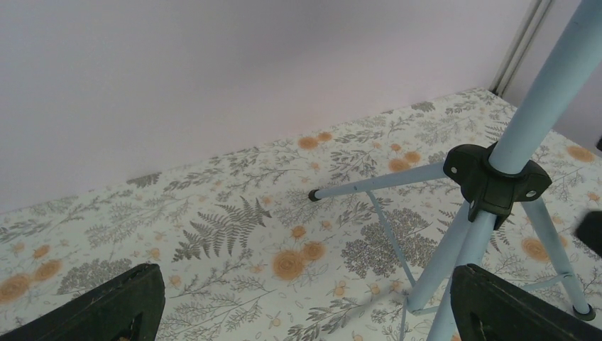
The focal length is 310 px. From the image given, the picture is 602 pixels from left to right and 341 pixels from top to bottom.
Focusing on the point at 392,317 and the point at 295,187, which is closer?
the point at 392,317

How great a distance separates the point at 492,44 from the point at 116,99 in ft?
2.523

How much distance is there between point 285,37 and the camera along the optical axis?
488 millimetres

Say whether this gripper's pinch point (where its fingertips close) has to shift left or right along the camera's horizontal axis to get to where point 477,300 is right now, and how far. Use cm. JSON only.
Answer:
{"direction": "right", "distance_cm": 4.4}

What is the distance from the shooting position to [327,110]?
24.60 inches

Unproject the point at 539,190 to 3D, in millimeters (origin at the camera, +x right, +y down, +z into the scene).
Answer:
(155, 13, 198)

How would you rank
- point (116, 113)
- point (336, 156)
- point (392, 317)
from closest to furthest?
1. point (392, 317)
2. point (116, 113)
3. point (336, 156)

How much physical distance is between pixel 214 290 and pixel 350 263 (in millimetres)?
186

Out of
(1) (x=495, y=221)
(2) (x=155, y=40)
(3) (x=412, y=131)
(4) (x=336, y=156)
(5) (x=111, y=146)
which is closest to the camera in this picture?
(1) (x=495, y=221)

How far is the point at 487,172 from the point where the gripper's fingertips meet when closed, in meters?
0.158

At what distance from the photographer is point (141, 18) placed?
392mm

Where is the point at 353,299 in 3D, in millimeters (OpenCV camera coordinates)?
(66, 166, 393)

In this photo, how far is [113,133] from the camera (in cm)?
47.7

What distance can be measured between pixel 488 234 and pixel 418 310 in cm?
22.0

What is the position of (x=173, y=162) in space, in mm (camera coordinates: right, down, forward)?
(-234, -13, 557)

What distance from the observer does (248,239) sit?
45.7 centimetres

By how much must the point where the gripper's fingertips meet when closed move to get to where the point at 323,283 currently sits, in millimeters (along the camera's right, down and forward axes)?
(26, 117, 313)

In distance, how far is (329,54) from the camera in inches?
21.33

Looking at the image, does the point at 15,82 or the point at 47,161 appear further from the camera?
the point at 47,161

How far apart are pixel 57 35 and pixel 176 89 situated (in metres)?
0.151

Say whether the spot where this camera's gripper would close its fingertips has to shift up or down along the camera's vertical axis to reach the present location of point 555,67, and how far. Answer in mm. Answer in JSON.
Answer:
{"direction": "up", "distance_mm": 85}

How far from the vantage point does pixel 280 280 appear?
1.347 ft

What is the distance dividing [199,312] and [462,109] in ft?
2.204

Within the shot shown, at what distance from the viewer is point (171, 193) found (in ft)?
1.703

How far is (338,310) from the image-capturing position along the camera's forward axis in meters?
0.382

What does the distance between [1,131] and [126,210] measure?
189mm

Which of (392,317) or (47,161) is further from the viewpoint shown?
(47,161)
